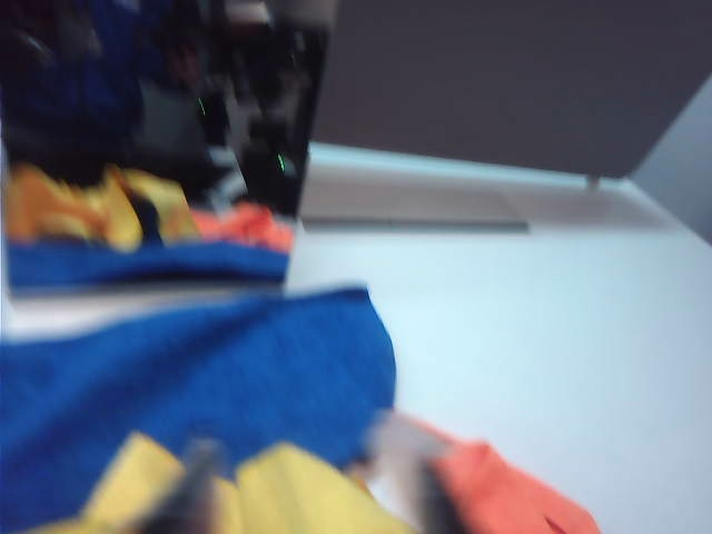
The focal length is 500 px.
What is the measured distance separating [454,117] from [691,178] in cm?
69.5

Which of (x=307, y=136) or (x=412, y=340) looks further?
(x=412, y=340)

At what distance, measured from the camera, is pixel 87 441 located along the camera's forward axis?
27.1cm

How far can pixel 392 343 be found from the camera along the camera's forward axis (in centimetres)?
41.7

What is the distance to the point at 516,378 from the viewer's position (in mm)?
465

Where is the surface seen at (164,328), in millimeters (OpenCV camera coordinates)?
(-131, 39, 329)

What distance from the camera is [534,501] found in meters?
0.347

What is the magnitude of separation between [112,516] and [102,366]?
0.295ft

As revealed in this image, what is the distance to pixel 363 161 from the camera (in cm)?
67.3

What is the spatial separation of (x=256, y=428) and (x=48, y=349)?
13.5cm

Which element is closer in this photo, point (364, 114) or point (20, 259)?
point (20, 259)

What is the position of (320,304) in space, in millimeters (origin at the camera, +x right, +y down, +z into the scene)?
(-37, 30, 423)

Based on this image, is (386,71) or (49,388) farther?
(386,71)

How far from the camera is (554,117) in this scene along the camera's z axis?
78.0cm

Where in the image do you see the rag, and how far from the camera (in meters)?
(278, 501), 0.224 meters

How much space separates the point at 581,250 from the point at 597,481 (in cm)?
40.3

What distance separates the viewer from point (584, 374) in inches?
19.98

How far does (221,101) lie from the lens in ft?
1.149
